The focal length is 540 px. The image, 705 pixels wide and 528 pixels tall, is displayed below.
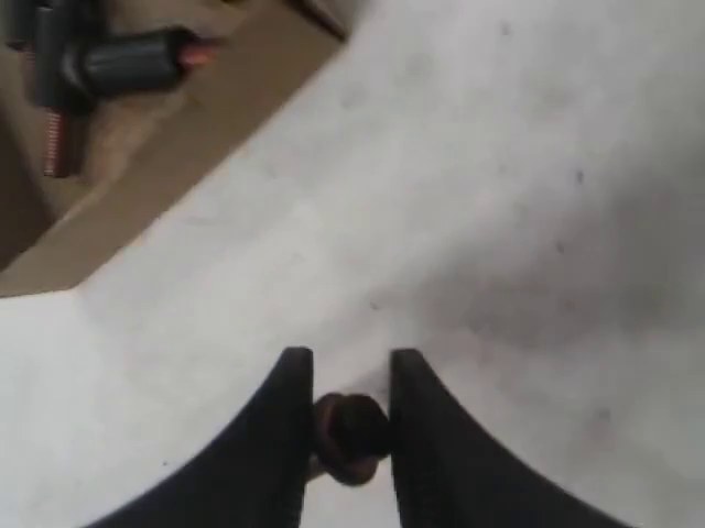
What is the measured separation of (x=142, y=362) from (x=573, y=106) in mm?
175

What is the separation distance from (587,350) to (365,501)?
82 mm

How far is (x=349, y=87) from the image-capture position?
0.164m

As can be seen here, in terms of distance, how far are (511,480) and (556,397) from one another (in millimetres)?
79

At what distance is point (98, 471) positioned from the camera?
22.1 cm

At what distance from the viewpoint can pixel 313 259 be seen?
0.174m

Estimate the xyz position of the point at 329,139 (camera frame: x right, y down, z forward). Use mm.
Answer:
(-7, -32, 169)

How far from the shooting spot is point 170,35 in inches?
6.89

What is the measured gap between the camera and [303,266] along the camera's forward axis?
176mm

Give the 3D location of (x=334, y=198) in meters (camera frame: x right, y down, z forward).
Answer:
(-0.006, -0.013, 0.169)

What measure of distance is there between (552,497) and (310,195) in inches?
4.81

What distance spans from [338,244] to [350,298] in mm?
17

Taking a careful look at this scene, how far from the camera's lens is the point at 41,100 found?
20.0cm

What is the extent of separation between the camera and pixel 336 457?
106 millimetres

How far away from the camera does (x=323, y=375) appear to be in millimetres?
174

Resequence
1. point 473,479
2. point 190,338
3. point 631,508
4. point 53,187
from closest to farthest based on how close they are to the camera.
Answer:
point 473,479 → point 631,508 → point 190,338 → point 53,187

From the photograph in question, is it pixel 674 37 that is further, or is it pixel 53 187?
pixel 53 187

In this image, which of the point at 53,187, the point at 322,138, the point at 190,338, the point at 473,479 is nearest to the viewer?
the point at 473,479

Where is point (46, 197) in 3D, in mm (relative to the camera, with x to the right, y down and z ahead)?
(-125, -18, 223)

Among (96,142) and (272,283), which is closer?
(272,283)

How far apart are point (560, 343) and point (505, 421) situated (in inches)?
1.05

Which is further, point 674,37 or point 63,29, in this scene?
point 63,29

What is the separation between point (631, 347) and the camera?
0.133 metres
